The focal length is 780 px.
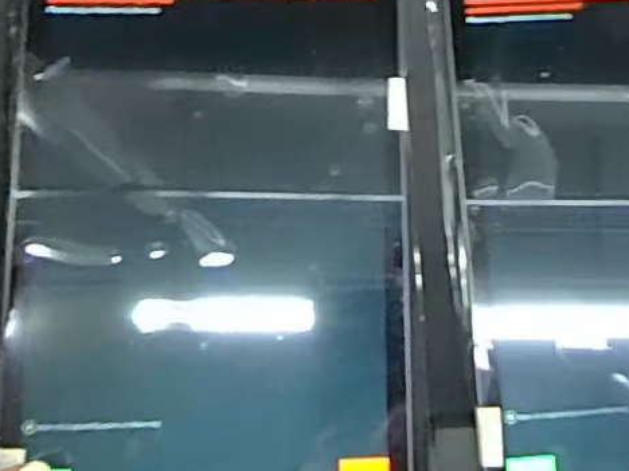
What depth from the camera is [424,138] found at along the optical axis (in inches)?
13.77

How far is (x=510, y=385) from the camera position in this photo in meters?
0.332

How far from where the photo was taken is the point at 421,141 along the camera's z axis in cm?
35.0

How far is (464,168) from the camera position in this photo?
0.342 metres

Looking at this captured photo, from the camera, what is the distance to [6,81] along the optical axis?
347 mm

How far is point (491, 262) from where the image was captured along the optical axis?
1.108 ft

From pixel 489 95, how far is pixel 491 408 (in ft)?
0.449

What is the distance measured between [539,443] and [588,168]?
0.400 feet

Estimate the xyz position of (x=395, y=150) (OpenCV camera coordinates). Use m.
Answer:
(0.037, -0.038, 0.342)

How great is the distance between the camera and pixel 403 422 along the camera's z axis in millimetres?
332

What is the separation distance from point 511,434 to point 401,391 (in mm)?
50

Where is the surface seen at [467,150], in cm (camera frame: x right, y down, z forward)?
(6.9, -3.8, 34.2)

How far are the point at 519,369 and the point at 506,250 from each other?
5.2 centimetres

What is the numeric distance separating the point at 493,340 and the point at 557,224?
58 mm

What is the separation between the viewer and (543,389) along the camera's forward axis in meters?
0.331

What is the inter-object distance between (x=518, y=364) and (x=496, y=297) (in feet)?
0.098

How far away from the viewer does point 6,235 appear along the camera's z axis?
34.7cm

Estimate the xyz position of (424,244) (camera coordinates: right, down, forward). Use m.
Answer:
(0.049, 0.004, 0.340)
